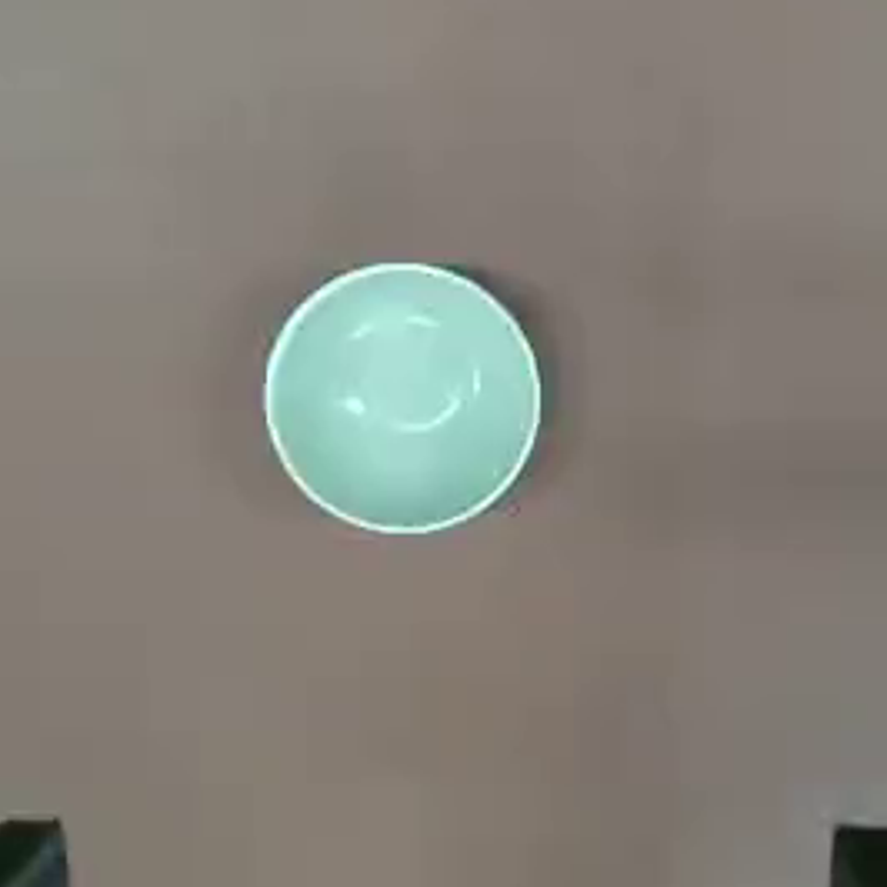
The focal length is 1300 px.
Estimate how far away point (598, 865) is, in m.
0.67
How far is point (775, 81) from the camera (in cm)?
59.8
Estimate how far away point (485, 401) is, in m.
0.59
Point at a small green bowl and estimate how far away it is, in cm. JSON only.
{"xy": [405, 385], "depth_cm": 59.9}
